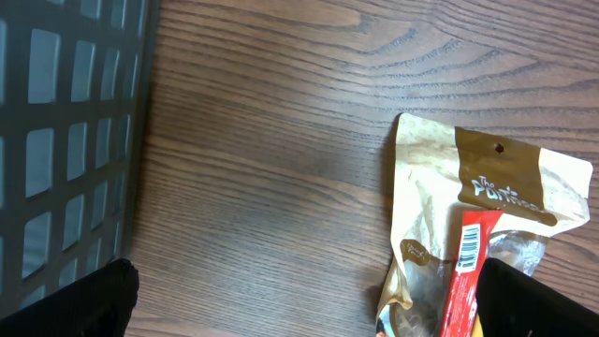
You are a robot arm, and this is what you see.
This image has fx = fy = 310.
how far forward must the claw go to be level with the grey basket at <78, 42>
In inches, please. 3.2in
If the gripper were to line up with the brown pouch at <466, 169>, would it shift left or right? right
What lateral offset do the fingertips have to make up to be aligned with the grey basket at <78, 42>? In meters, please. left: 0.103m
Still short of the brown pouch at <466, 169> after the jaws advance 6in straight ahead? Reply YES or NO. NO
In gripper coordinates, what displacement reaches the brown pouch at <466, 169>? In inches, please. right: 4.6in, then down: 0.8in, then forward: 4.7in
